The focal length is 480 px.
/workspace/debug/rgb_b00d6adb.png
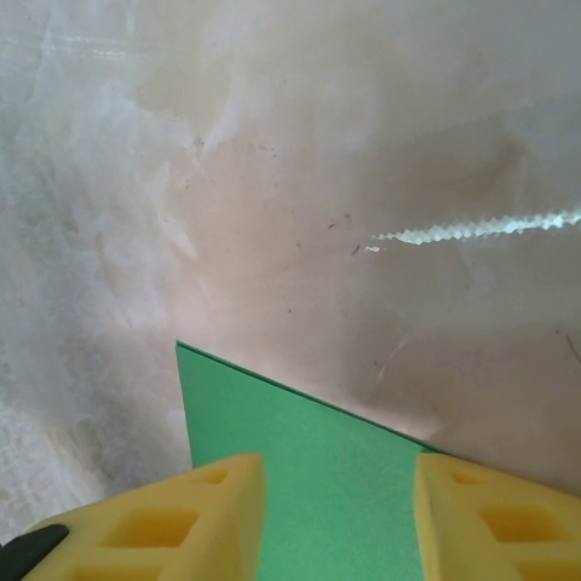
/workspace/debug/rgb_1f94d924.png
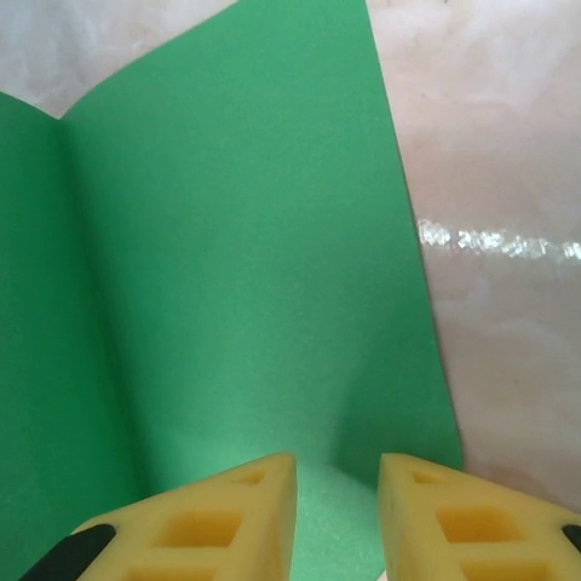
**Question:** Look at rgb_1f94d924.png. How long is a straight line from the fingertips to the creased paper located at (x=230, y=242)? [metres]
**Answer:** approx. 0.055 meters

